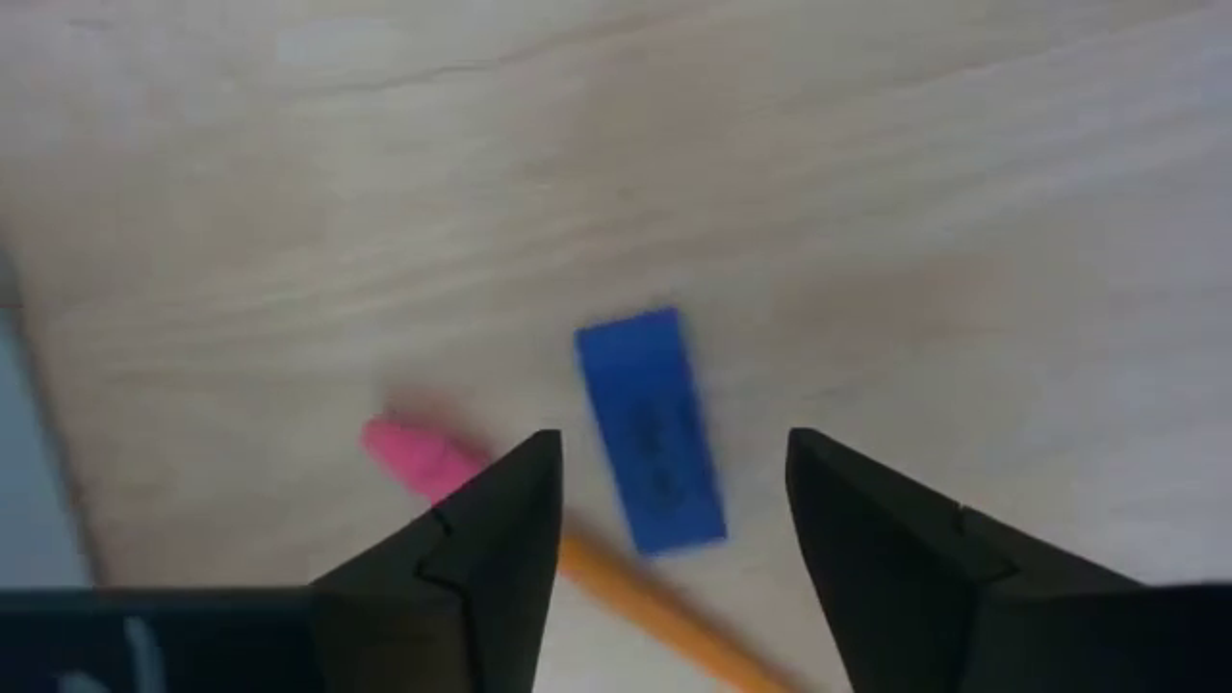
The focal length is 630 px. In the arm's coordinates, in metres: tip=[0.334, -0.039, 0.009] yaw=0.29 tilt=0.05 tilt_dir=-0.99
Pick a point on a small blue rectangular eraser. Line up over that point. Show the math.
Small blue rectangular eraser: pixel (655, 432)
Going straight down, the gripper lands at: (671, 420)
Error right in the image ≈ -0.003 m
Error up in the image ≈ -0.003 m
Image right, in the arm's axes = (cos(yaw), sin(yaw)) = (cos(0.29), sin(0.29)) = (0.958, 0.286)
Image up, in the arm's axes = (-sin(yaw), cos(yaw)) = (-0.286, 0.958)
Move = error right × image right + error up × image up = -0.003 × (0.958, 0.286) + (-0.003) × (-0.286, 0.958) = (-0.002, -0.004) m
New position = tip + move = (0.334, -0.039) + (-0.002, -0.004) = (0.332, -0.043) m
Distance to move = √((-0.002)² + (-0.004)²) = 0.004 m
Lined up before the move (within 0.02 m)? 0.004 < 0.02, so yes
